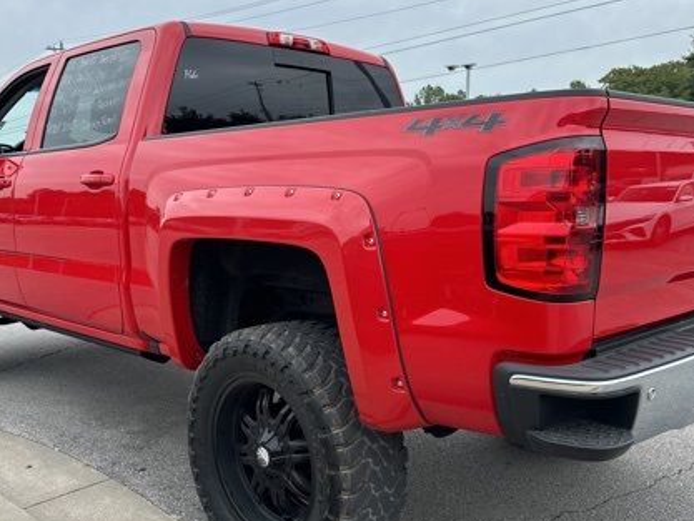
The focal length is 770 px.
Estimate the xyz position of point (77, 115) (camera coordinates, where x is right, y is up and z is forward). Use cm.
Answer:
(-134, 72, 381)

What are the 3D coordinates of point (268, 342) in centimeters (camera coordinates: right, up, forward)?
(-26, -27, 255)

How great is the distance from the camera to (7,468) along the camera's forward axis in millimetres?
3640

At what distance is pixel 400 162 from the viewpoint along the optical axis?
218 centimetres

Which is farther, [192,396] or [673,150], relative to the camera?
[192,396]

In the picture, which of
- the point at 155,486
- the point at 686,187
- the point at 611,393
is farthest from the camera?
the point at 155,486

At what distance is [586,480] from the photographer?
11.5 feet

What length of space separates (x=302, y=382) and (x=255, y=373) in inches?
8.7

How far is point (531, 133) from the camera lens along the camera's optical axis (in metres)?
1.95

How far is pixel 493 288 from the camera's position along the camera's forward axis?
6.61 ft

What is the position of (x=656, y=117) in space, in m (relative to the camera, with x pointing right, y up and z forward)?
(0.87, 0.40, 2.18)

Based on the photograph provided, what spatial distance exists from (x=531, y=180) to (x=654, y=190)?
0.47m

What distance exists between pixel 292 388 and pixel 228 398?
0.39m

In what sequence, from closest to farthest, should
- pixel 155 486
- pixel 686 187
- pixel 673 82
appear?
pixel 686 187 → pixel 155 486 → pixel 673 82

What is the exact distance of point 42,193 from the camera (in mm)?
3759

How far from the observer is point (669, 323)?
2416 millimetres

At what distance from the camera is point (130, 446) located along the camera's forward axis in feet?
13.1

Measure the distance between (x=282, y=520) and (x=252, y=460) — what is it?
0.24 m

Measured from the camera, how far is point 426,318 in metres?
2.15

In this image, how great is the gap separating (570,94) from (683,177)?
0.59 meters

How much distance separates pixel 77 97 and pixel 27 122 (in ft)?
1.72

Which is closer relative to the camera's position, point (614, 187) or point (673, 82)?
point (614, 187)

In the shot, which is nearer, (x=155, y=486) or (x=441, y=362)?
(x=441, y=362)
